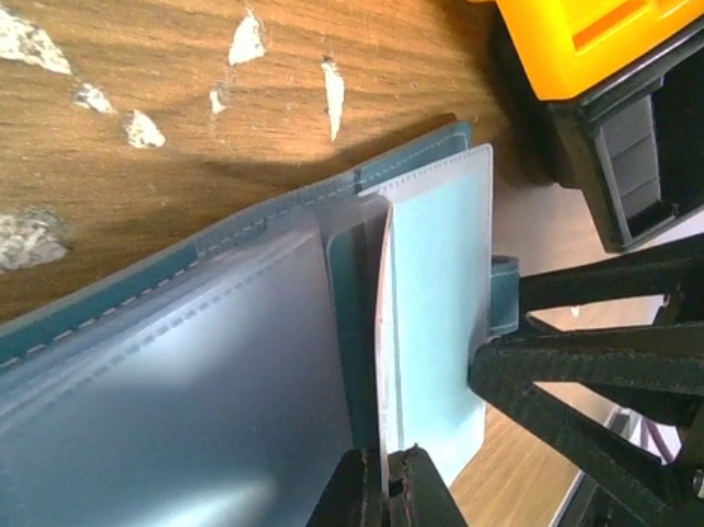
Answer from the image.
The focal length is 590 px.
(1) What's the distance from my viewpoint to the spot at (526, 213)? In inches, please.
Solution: About 8.8 in
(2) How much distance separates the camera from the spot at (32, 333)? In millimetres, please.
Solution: About 68 mm
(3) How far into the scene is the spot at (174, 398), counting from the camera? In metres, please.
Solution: About 0.078 m
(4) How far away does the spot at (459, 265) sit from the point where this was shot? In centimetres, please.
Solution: About 14.4 cm
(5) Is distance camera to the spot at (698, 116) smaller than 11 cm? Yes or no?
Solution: No
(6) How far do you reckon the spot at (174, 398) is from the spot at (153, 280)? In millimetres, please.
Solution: About 16 mm
